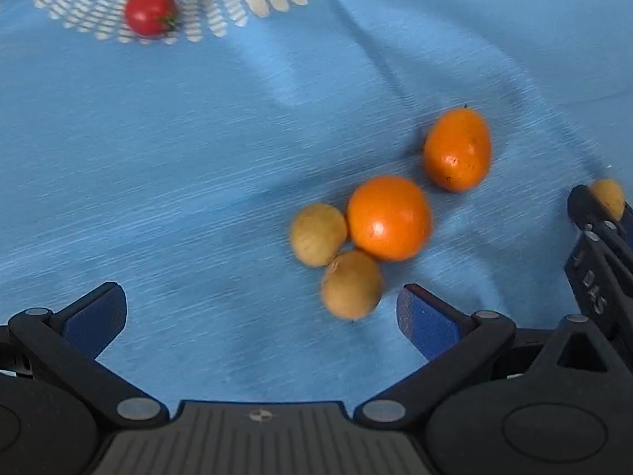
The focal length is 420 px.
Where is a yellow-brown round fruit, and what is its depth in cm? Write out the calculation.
Position in the image: (352, 286)
Opposite edges: (339, 318), (365, 253)
Apparent size = √((365 - 339)² + (318 - 253)²) = 70 px
Physical size ≈ 2.9 cm
Depth = focal length · physical size / apparent size = 420 · 2.9 / 70 = 17.4 cm
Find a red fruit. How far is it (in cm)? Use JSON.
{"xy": [152, 12], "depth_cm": 22.1}
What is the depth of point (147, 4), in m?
0.220
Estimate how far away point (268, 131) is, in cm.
20.6
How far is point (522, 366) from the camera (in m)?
0.081
